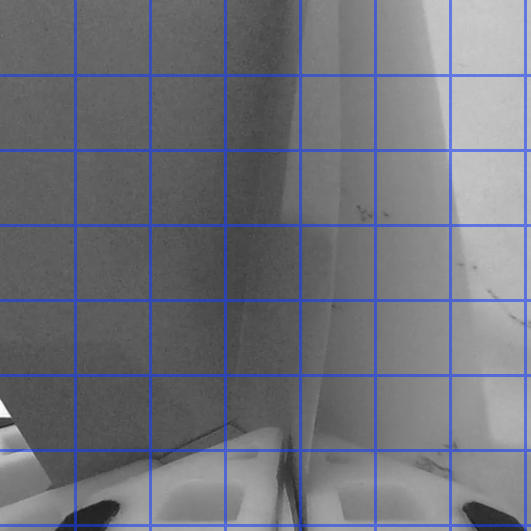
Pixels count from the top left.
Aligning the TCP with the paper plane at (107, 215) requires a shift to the left.
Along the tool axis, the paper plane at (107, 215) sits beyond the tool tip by 1 cm.
